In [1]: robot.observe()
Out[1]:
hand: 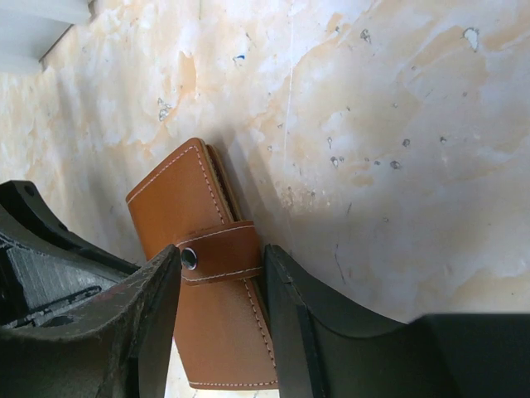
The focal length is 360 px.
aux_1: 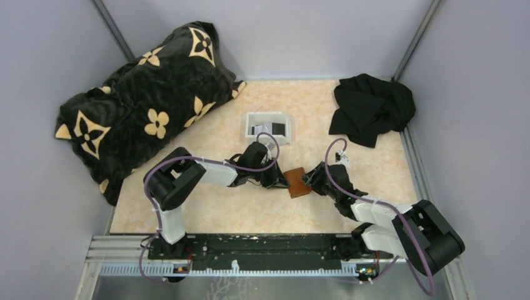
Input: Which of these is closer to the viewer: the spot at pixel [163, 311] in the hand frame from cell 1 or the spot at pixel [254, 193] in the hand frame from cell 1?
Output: The spot at pixel [163, 311] in the hand frame from cell 1
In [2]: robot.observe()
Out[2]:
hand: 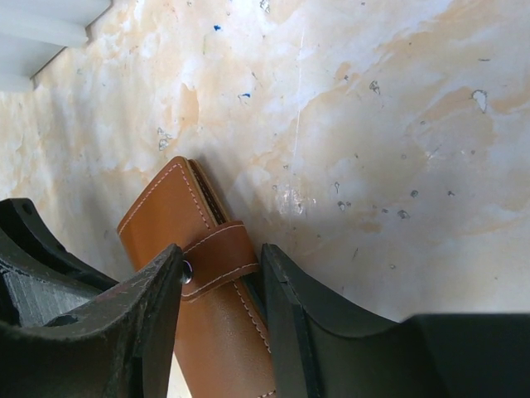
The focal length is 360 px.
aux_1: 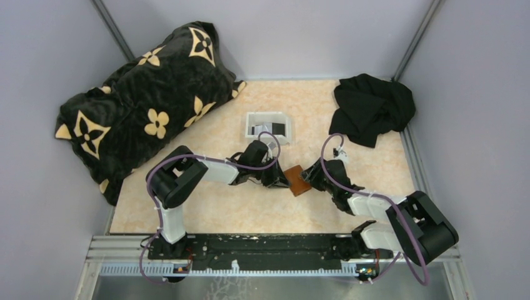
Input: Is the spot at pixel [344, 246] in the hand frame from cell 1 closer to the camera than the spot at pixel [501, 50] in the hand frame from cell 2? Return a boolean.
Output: False
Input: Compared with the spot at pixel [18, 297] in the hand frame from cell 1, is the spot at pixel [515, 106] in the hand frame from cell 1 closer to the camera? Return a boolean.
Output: True
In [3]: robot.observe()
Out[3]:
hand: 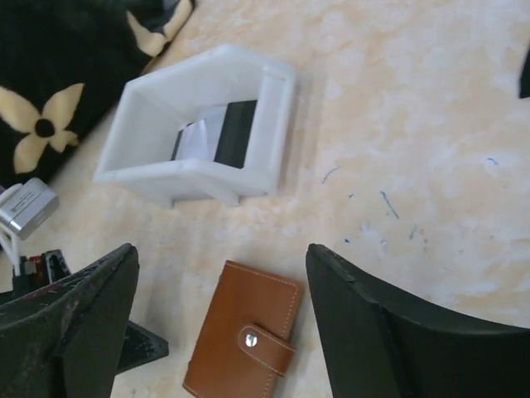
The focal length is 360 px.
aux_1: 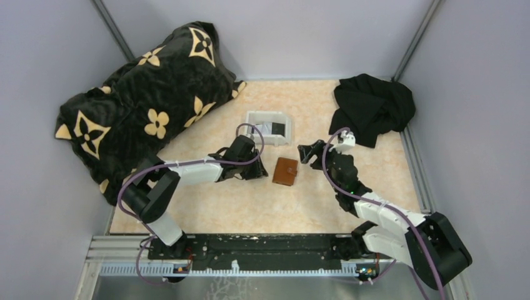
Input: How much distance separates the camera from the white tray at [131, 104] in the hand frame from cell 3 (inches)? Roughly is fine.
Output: 14 inches
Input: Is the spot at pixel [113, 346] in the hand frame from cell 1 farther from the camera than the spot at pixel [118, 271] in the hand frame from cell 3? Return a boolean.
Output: False
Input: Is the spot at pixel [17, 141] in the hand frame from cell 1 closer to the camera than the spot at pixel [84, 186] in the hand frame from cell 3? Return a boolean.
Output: True
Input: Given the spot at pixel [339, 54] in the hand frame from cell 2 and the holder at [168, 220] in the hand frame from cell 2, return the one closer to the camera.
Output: The spot at pixel [339, 54] in the hand frame from cell 2
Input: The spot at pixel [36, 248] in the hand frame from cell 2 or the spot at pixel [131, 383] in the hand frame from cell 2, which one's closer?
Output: The spot at pixel [131, 383] in the hand frame from cell 2
